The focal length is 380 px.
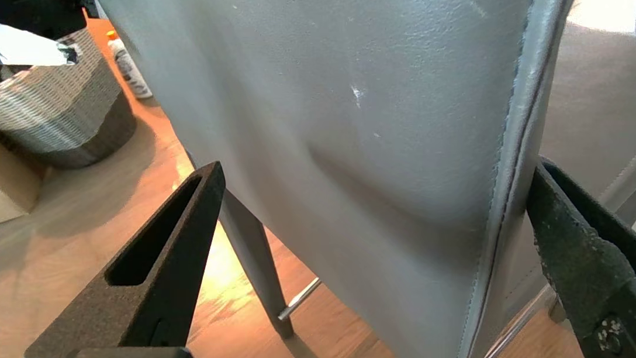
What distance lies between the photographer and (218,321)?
0.829m

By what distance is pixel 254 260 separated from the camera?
1.865 ft

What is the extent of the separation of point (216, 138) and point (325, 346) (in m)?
0.584

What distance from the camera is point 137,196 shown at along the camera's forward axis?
3.821 feet

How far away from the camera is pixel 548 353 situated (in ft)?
2.188

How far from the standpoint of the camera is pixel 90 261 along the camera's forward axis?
1011mm

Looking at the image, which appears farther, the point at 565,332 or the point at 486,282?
the point at 565,332

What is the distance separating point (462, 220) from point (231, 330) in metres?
0.794

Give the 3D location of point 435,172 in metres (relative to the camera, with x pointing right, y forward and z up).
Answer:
(0.034, 0.108, 0.002)

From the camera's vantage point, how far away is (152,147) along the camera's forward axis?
4.381 feet

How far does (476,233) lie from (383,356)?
69.2 cm

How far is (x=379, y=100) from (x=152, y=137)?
1.421 m

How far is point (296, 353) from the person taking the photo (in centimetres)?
74.9

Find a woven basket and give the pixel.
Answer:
(51, 117)

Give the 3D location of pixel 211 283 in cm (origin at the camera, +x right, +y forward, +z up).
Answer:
(-24.8, 90.5, -24.7)

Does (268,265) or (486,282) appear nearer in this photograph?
(486,282)

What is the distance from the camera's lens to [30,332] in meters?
0.886

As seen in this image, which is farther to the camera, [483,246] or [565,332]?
[565,332]
